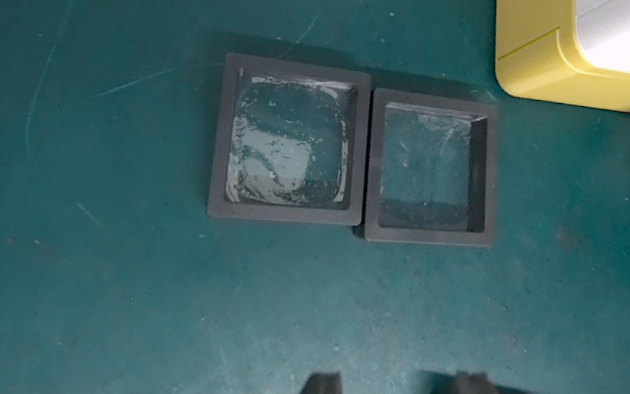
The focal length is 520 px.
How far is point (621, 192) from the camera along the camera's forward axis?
0.28 meters

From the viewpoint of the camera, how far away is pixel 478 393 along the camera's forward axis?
0.291ft

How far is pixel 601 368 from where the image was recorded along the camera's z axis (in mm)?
279

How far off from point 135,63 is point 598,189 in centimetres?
25.4

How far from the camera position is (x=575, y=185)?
27.9cm

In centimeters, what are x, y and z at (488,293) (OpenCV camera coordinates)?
(9.3, 4.7, 27.0)

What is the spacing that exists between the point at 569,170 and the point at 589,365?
101 millimetres

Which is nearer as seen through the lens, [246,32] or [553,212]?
[246,32]

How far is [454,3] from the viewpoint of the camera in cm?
27.0

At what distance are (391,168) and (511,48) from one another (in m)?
0.09

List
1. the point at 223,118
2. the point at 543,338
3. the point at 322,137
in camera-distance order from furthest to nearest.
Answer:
the point at 543,338
the point at 322,137
the point at 223,118

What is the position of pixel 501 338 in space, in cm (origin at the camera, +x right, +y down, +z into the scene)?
(9.9, 6.9, 27.1)

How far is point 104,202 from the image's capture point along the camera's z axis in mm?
243

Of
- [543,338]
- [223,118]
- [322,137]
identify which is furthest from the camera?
[543,338]

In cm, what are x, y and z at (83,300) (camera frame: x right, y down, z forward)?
(-9.3, 3.8, 24.2)

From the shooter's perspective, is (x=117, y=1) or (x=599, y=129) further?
(x=599, y=129)

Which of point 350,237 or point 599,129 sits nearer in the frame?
point 350,237

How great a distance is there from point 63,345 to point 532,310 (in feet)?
0.72

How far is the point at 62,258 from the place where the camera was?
0.792 feet

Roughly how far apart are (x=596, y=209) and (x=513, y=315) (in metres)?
0.08

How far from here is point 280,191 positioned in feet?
0.82

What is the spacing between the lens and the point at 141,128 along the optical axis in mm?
246

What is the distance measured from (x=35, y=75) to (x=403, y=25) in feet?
0.56
